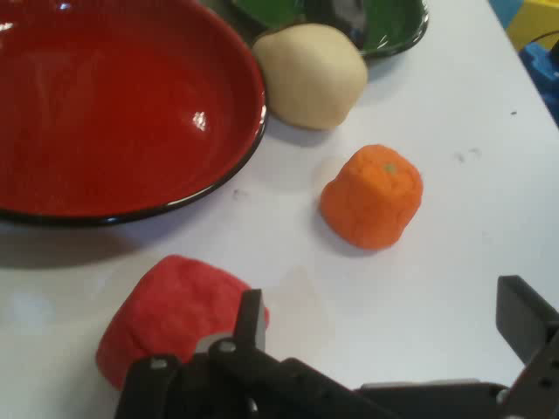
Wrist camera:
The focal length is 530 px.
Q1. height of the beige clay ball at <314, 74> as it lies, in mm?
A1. 62

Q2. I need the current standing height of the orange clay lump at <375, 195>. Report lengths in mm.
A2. 50

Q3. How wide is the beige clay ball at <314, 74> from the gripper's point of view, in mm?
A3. 75

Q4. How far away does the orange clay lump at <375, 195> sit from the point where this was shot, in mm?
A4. 325

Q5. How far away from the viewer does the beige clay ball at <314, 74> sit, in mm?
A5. 369

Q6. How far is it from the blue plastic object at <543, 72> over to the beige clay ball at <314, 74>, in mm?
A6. 827

